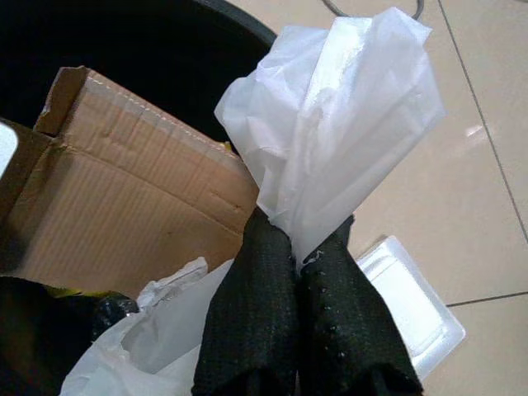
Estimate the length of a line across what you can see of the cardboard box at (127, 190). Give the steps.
True size: about 13.7 cm
Endpoints: (106, 289), (147, 102)
Size in pixels = sqrt((147 - 106)^2 + (289 - 102)^2) = 191 px
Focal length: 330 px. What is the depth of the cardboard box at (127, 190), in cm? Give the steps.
Depth = focal length * true size / size in pixels = 330 * 13.7 / 191 = 23.7 cm
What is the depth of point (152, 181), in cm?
23.4
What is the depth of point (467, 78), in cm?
58.3
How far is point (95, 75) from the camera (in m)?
0.216
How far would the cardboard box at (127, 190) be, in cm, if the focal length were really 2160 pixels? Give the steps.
Depth = focal length * true size / size in pixels = 2160 * 13.7 / 191 = 154.9 cm
